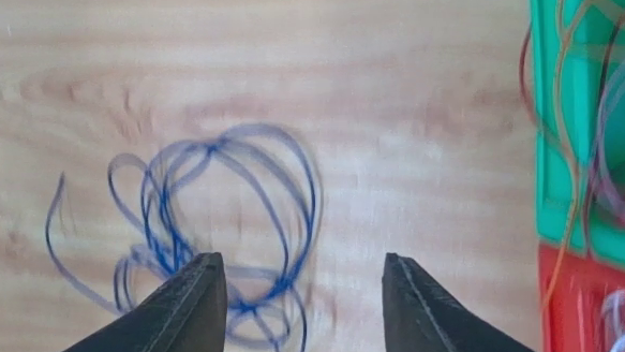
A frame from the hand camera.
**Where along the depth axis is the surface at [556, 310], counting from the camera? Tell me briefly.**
Around 29.0 centimeters.

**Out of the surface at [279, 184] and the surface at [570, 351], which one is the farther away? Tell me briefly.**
The surface at [279, 184] lies farther out.

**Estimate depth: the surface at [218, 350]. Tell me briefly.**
13.0 centimeters from the camera.

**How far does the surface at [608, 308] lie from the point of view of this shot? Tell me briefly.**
It's roughly 27.8 centimeters from the lens.

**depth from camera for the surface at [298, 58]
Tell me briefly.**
Around 35.5 centimeters.

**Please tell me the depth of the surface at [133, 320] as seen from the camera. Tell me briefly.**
10.2 centimeters, roughly.

